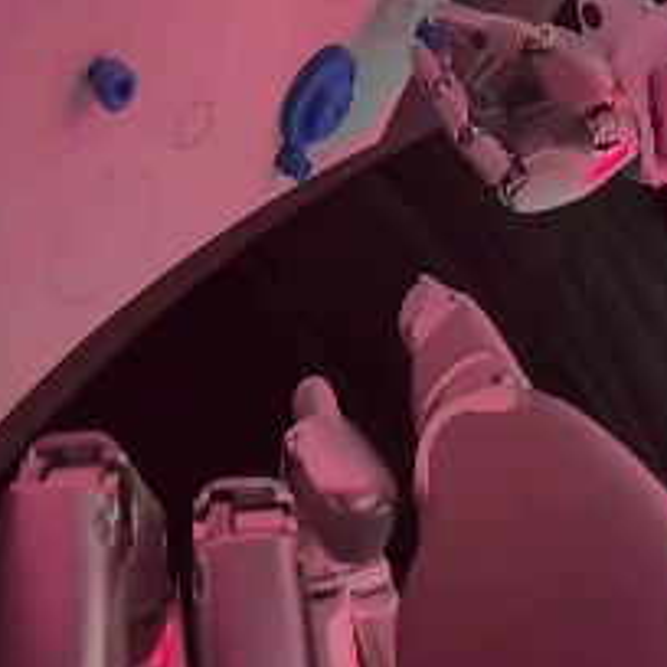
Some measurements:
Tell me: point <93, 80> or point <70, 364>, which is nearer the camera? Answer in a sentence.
From the camera's viewpoint, the closer of point <93, 80> and point <70, 364> is point <93, 80>.
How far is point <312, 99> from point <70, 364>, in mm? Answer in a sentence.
Taking depth into account, point <312, 99> and point <70, 364> are 195 mm apart.
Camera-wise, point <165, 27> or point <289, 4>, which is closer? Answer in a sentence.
Comparing point <165, 27> with point <289, 4>, the nearer to the camera is point <165, 27>.
